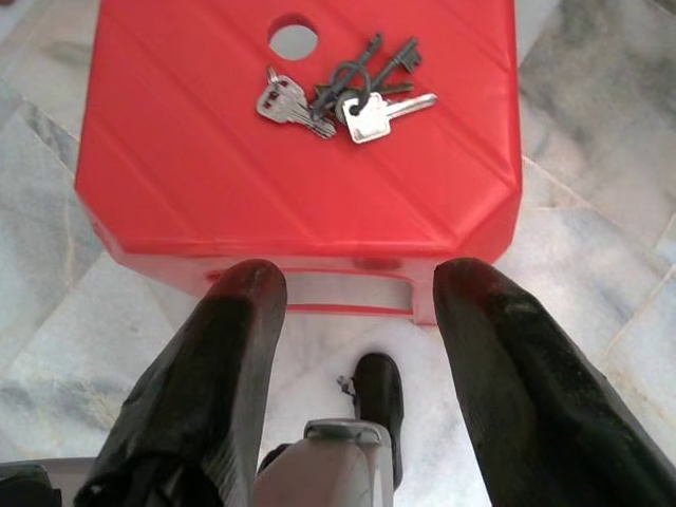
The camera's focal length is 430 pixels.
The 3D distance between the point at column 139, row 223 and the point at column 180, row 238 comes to 3 centimeters.
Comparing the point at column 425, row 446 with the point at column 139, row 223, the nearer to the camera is the point at column 139, row 223.
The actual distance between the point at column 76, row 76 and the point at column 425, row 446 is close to 85 centimeters.
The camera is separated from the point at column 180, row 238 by 25 centimeters.
